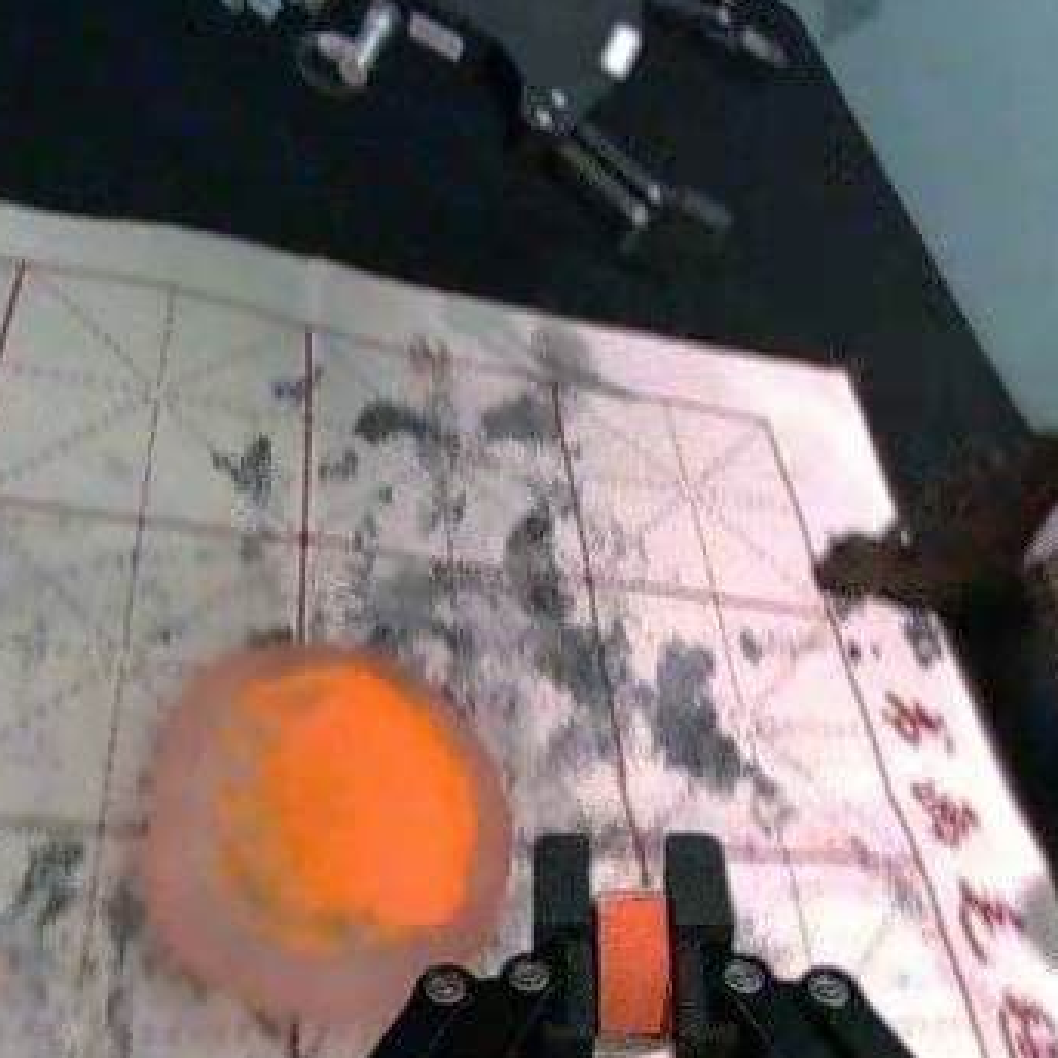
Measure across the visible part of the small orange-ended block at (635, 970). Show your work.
Physical size ~ 1.7 cm
Endpoints: (635, 892), (635, 1034)
Size in pixels = 1034 - 892 = 142 px
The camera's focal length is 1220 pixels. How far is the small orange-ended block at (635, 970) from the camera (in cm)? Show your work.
Depth = focal length * physical size / size in pixels = 1220 * 1.7 / 142 = 14.6 cm
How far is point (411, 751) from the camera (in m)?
0.331
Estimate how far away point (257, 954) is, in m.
0.284
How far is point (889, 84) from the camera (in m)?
0.746
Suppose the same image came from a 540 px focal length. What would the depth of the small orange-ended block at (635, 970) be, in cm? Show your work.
Depth = focal length * physical size / size in pixels = 540 * 1.7 / 142 = 6.5 cm
